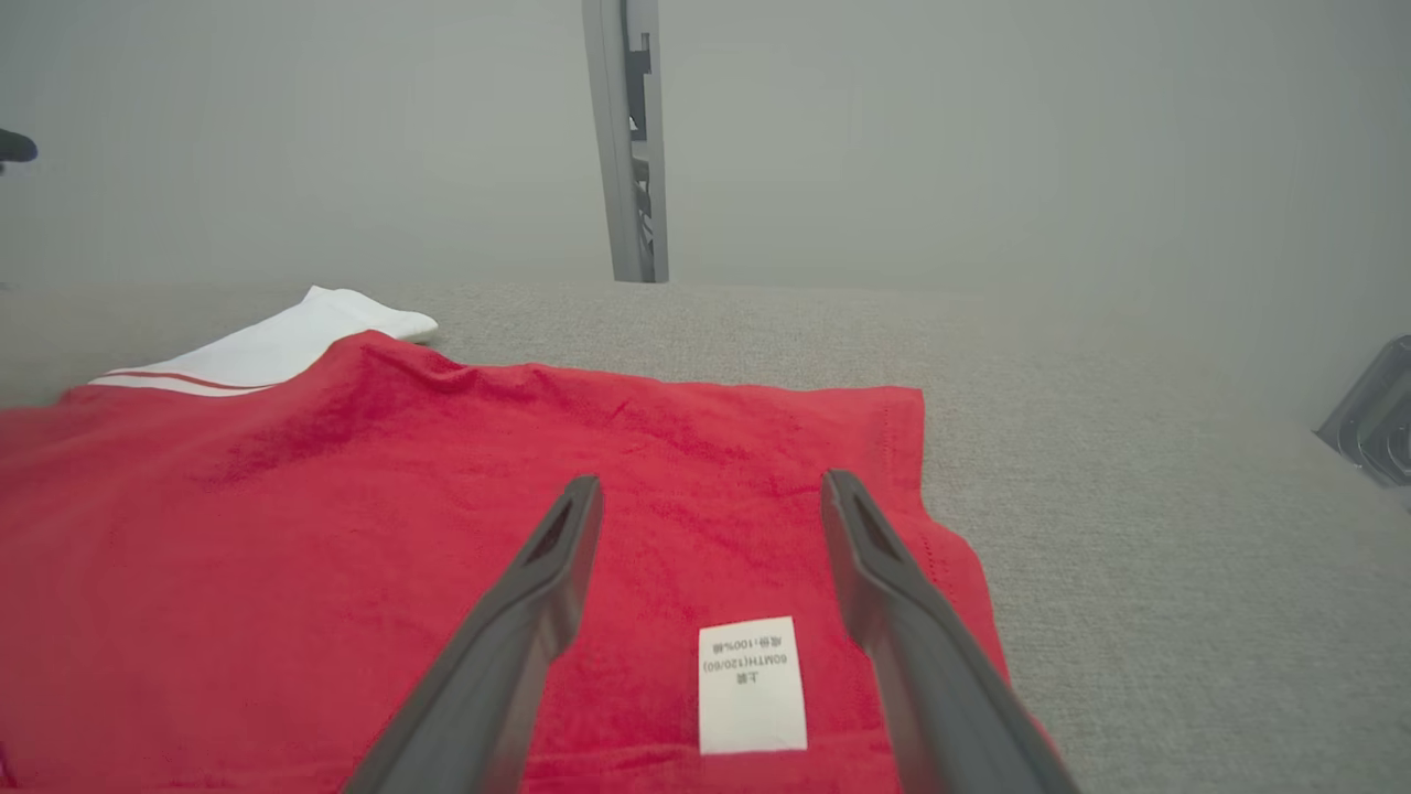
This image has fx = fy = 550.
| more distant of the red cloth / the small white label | the red cloth |
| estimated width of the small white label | 26 mm |
